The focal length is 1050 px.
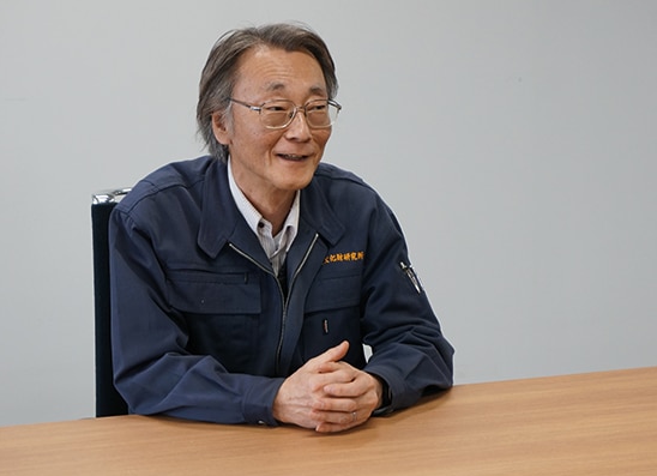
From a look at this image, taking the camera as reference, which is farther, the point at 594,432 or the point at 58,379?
the point at 58,379

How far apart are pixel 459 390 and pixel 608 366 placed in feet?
7.13

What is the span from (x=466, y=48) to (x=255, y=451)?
238 centimetres

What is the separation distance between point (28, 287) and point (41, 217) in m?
0.24

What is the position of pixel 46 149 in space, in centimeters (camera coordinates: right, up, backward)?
(-95, 30, -359)

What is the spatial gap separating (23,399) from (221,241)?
1.87m

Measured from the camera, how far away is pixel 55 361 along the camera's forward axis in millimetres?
3689

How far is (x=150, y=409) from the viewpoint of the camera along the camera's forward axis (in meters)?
1.97

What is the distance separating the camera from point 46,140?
3.58m

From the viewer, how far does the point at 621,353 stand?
409 cm

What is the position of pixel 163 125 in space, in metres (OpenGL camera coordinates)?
(-0.57, 0.39, -3.66)

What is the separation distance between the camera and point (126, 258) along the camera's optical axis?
6.80 ft

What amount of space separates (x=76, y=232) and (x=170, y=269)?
1.65m

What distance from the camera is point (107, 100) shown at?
3.60 metres

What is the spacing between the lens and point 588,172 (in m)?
3.97

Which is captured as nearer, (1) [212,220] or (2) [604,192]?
(1) [212,220]

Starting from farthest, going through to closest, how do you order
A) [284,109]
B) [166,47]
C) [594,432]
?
[166,47] > [284,109] > [594,432]

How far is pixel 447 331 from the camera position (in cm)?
397

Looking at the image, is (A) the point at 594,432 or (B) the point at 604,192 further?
(B) the point at 604,192

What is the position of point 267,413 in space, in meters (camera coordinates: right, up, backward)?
(-0.11, -0.31, -1.87)

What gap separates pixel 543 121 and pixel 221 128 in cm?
196

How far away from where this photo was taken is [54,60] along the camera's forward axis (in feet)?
11.6

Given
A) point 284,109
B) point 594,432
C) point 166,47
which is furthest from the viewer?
point 166,47
